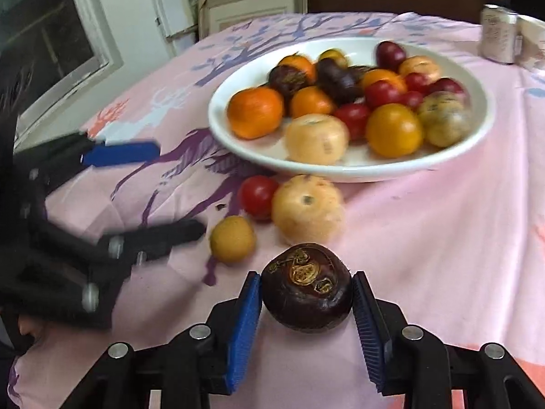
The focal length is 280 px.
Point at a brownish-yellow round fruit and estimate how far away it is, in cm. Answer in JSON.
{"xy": [307, 211], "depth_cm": 15.1}
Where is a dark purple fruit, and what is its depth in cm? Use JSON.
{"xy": [304, 285], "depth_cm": 11.0}
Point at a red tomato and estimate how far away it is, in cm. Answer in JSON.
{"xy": [256, 192], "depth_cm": 17.0}
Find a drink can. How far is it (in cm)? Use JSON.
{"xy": [498, 46], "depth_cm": 30.5}
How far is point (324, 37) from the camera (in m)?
0.446
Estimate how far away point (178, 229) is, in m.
0.125
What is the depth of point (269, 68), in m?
0.301
